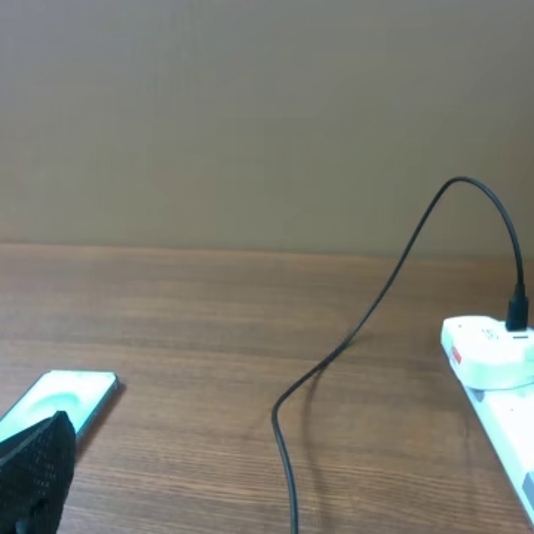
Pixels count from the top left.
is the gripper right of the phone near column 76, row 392 yes
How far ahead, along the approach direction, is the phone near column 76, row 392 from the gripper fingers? 9.2 inches along the approach axis.
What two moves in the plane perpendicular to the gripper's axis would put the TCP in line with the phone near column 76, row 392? Move the gripper 7.3 inches to the left and 7.1 inches down.
